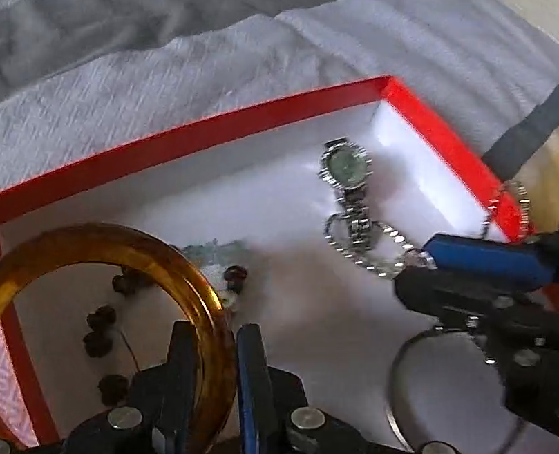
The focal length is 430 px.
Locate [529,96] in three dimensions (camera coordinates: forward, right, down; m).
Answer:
(0.292, 0.207, -0.103)

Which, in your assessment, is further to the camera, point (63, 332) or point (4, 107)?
point (4, 107)

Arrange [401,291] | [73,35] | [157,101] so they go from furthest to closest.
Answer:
[73,35]
[157,101]
[401,291]

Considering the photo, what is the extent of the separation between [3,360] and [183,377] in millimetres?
89

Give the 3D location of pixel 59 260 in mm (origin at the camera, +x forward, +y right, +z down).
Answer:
(111, -63, 10)

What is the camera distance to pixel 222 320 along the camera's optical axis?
116 mm

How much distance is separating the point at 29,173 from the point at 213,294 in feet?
0.40

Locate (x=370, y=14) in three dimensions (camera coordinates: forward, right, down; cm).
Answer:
(32.0, 8.1, -17.6)

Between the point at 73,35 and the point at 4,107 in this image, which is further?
the point at 73,35

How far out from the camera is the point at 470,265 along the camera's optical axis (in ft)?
0.53

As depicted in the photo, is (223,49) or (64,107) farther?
(223,49)

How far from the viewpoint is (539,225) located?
214mm

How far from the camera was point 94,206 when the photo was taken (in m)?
0.16

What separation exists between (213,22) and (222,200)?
16.0cm

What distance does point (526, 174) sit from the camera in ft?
0.77

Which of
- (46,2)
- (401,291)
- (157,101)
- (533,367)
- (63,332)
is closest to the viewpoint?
(533,367)

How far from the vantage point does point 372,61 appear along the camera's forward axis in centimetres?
27.5

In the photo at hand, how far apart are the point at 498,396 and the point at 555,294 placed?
2.29 inches

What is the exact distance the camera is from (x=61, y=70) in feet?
0.72

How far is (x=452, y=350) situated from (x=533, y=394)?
78 millimetres

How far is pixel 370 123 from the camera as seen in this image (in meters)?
0.22

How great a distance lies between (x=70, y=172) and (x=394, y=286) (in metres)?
0.13

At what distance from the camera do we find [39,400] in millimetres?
100
